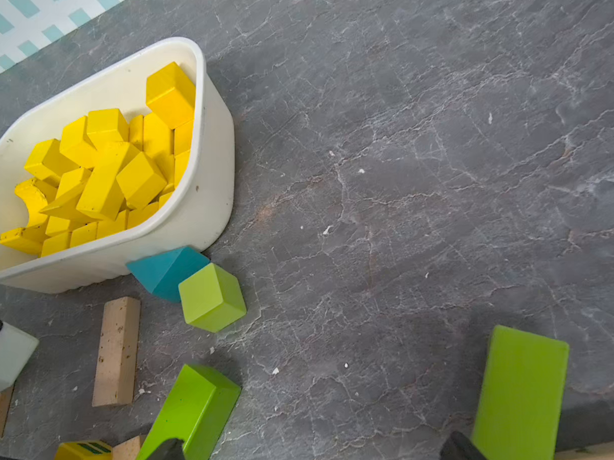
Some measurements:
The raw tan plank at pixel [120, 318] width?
Around 0.028 m.
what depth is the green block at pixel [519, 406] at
Around 0.144 m.
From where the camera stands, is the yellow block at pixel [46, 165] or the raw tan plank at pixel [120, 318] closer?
The raw tan plank.
